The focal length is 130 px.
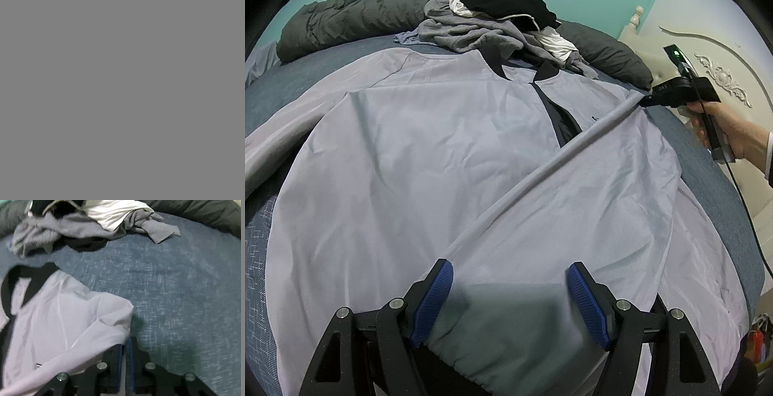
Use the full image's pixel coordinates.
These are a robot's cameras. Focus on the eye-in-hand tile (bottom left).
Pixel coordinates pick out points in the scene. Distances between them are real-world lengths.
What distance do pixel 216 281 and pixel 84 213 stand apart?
403 millimetres

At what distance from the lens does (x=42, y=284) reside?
0.21 m

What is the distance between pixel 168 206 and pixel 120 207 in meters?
0.24

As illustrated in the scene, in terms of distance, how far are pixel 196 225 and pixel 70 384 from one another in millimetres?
604

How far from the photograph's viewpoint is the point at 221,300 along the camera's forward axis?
0.22 meters

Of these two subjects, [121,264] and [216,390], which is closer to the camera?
[216,390]

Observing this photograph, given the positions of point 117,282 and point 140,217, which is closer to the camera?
point 117,282

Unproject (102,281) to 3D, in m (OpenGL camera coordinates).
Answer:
(-0.036, 0.034, -0.251)

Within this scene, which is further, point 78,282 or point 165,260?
point 165,260

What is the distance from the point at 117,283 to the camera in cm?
24.6

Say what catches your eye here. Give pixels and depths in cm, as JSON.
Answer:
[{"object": "jacket", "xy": [42, 321], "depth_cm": 18.0}, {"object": "blue bed sheet", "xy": [188, 300], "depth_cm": 22.3}]

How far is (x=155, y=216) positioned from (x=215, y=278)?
0.25m

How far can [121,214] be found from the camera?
29.6 cm

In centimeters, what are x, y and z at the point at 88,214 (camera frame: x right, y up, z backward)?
(-9.4, 24.2, -30.1)

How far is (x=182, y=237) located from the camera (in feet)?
1.15

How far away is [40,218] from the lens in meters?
0.28

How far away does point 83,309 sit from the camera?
16.7 centimetres

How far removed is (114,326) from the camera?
14.1cm
